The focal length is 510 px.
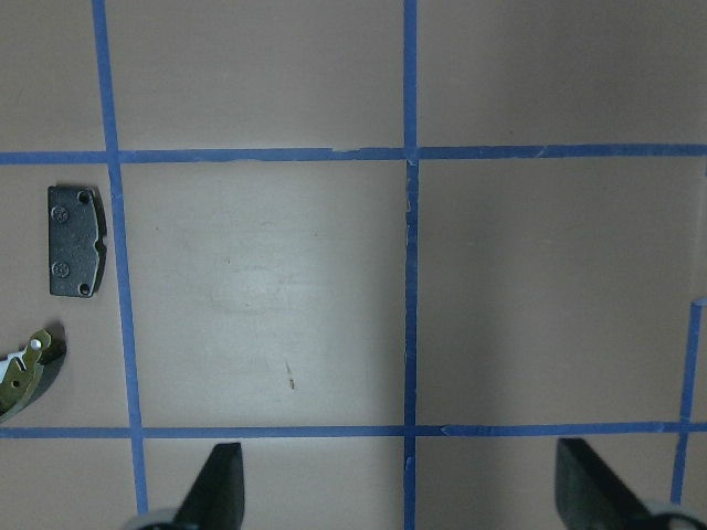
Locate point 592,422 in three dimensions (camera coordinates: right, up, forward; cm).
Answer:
(20.8, -14.0, 45.2)

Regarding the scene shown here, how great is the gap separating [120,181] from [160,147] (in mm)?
44

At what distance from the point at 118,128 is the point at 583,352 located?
42.9cm

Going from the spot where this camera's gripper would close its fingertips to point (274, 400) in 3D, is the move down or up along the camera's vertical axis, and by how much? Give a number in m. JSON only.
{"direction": "down", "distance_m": 0.061}

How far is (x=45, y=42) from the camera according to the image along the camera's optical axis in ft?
1.30

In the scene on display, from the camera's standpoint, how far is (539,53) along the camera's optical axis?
15.65 inches

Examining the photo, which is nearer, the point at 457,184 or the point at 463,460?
the point at 457,184

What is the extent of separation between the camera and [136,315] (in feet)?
1.43

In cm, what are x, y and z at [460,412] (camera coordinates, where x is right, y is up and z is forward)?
(9.0, -13.1, 45.1)

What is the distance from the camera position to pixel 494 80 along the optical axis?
1.316 ft

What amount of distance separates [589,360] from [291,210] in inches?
11.27

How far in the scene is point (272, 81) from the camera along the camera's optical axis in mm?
402

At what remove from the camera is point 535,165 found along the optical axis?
0.41 m

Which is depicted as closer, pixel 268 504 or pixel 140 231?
pixel 140 231

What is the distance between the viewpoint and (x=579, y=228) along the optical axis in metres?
0.42

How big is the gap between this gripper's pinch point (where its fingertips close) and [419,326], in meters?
0.28

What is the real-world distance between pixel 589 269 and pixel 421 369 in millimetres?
164

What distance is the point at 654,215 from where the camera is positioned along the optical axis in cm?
42.0

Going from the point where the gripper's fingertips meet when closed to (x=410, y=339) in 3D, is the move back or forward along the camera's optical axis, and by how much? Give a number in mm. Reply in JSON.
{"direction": "forward", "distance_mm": 278}

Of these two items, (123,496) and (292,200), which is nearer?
(292,200)

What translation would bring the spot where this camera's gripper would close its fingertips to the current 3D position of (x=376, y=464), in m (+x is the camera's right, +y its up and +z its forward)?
(0.004, -0.122, 0.299)

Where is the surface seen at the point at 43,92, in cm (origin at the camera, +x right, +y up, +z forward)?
(-24.9, 13.6, 40.3)

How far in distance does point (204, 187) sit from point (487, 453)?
33.7cm

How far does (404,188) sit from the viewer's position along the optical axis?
416mm

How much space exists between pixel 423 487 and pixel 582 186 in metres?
0.30
